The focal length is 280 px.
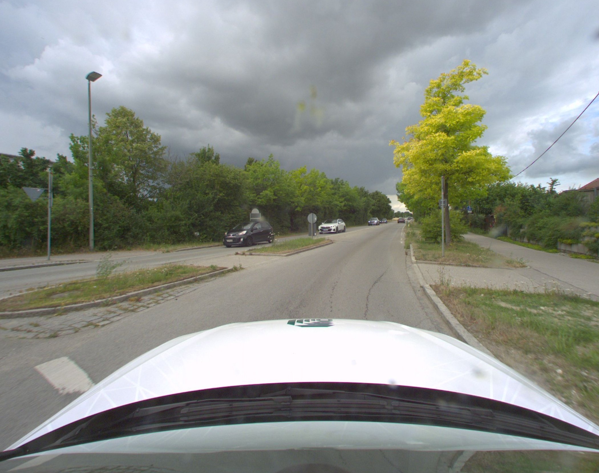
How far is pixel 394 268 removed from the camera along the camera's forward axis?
25.4 feet

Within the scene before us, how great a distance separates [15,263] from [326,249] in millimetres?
11223

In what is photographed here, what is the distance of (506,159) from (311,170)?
2427cm

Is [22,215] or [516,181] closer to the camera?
[22,215]

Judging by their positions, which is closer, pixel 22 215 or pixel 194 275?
pixel 194 275

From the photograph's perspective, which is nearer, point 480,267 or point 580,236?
point 480,267

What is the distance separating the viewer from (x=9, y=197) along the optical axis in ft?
38.8

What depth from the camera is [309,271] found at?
7.53 meters

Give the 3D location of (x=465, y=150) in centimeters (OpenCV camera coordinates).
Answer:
(532, -273, 855)

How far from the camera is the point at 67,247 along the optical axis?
42.8 ft

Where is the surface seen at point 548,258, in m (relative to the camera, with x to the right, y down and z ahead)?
(9.02, 0.78, 9.90)

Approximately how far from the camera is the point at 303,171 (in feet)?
110

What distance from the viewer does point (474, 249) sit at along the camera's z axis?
11556mm

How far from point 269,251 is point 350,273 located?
499 centimetres

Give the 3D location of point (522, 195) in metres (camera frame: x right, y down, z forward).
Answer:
(15.97, -2.91, 19.25)

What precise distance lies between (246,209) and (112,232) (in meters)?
11.6

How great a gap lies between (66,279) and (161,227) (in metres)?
10.7

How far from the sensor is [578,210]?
46.4ft

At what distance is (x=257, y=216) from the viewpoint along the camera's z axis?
23880mm

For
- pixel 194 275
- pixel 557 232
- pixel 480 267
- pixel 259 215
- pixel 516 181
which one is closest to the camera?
pixel 194 275

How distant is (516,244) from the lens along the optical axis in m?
16.5

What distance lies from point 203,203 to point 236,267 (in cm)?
1113

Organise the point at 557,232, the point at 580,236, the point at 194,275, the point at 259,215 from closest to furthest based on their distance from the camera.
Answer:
1. the point at 194,275
2. the point at 580,236
3. the point at 557,232
4. the point at 259,215
